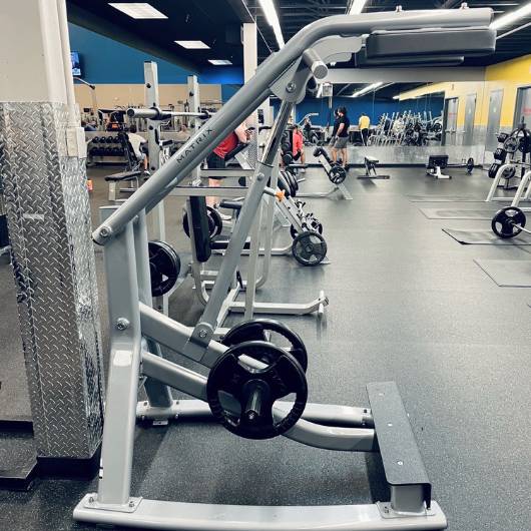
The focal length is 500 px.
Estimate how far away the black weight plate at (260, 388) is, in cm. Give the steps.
Opposite edges: (206, 390), (308, 390)
Real size ≈ 29.8 cm
Apparent size = 308 - 206 = 102 px
Distance = focal length · real size / apparent size = 500 · 29.8 / 102 = 146.1 cm
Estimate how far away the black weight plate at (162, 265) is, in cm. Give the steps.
Opposite edges: (156, 240), (161, 296)
Real size ≈ 25.2 cm
Apparent size = √((161 - 156)² + (296 - 240)²) = 56 px
Distance = focal length · real size / apparent size = 500 · 25.2 / 56 = 225.0 cm
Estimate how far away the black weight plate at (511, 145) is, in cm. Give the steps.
Opposite edges: (510, 136), (510, 153)
Real size ≈ 23.7 cm
Apparent size = 153 - 136 = 17 px
Distance = focal length · real size / apparent size = 500 · 23.7 / 17 = 697.1 cm
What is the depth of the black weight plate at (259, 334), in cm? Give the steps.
Opposite edges: (223, 336), (307, 363)
Real size ≈ 29.5 cm
Apparent size = √((307 - 223)² + (363 - 336)²) = 88 px
Distance = focal length · real size / apparent size = 500 · 29.5 / 88 = 167.6 cm
